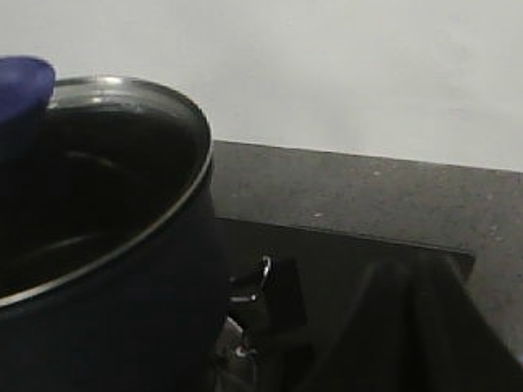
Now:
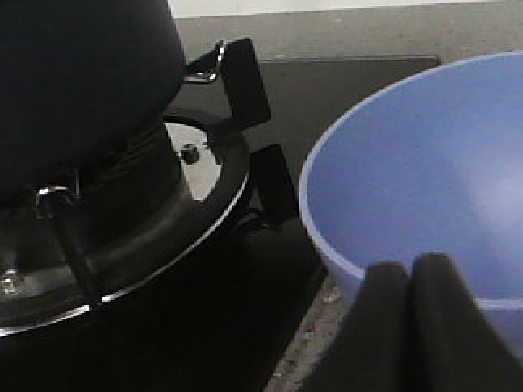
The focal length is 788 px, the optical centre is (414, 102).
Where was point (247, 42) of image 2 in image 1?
[291, 262]
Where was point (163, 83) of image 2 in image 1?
[209, 331]
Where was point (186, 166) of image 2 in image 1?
[221, 374]
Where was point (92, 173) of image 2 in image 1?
out of view
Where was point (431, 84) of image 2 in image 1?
hidden
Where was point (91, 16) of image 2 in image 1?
[149, 299]
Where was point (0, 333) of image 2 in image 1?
out of view
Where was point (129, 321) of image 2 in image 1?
out of view
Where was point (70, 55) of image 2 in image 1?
[126, 337]
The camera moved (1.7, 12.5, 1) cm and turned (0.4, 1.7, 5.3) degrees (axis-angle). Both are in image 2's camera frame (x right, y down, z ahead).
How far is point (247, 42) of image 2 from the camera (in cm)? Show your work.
In image 1: (291, 262)
Lens distortion: small
With the camera's turn undone = (291, 262) rotated by (-0.4, -1.7, -5.3) degrees = (282, 280)
Disparity in y = 280 - 42 = 238 px
Pixels from centre = 280 - 102 = 178 px
Depth = (focal length × move down - pixels from centre × move ahead) / disparity = (788 × 12.5 - 178 × 1) / 238 = (9850 - 178) / 238 = 9672 / 238 = 40.6 cm
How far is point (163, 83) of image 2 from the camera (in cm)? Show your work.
In image 1: (209, 331)
Lens distortion: small
With the camera's turn undone = (209, 331) rotated by (-0.4, -1.7, -5.3) degrees = (206, 358)
Disparity in y = 358 - 83 = 275 px
Pixels from centre = 358 - 102 = 256 px
Depth = (focal length × move down - pixels from centre × move ahead) / disparity = (788 × 12.5 - 256 × 1) / 275 = (9850 - 256) / 275 = 9594 / 275 = 34.9 cm
